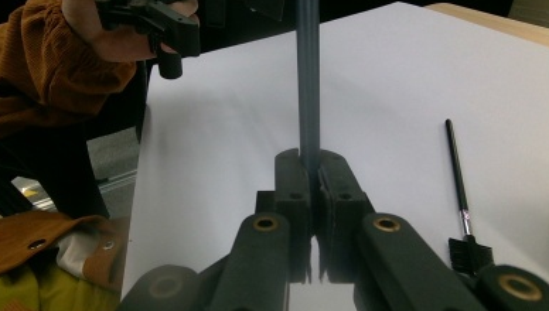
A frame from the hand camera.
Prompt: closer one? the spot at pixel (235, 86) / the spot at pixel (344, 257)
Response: the spot at pixel (344, 257)

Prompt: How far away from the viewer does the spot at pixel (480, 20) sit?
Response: 514 mm

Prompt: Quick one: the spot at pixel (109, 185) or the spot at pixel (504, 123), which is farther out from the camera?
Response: the spot at pixel (109, 185)

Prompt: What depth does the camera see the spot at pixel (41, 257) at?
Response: 302 mm

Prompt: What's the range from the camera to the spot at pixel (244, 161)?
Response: 299 mm

